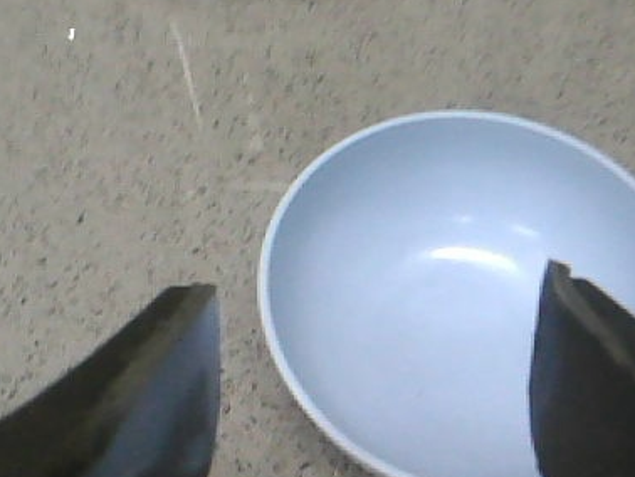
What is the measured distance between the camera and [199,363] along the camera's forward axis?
10.8 centimetres

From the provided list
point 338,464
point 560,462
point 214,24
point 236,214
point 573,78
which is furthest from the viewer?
point 214,24

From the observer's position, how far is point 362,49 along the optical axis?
385mm

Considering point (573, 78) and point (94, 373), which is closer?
point (94, 373)

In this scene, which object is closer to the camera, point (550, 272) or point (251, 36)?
point (550, 272)

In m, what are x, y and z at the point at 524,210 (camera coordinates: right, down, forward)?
(0.077, -0.010, 0.301)

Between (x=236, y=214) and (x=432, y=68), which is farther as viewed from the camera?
(x=432, y=68)

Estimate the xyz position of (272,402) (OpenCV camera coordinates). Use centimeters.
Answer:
(-1.5, 5.5, 29.2)

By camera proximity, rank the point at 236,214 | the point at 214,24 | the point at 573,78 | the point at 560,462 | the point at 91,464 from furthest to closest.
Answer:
1. the point at 214,24
2. the point at 573,78
3. the point at 236,214
4. the point at 560,462
5. the point at 91,464

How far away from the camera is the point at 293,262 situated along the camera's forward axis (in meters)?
0.27

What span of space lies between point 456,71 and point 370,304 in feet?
0.45

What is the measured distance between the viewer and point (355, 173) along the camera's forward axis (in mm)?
288

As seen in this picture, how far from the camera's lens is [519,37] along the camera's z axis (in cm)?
38.7

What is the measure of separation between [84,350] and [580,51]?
0.26m

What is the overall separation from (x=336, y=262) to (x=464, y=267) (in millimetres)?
50

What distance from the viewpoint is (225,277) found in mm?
318

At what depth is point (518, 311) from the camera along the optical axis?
0.982 ft

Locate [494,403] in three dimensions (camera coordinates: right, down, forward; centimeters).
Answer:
(6.0, 5.5, 28.4)

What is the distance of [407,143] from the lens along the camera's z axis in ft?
0.95

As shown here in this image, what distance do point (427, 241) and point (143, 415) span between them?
226 mm

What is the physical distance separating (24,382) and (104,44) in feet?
0.55

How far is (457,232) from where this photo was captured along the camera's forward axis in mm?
308
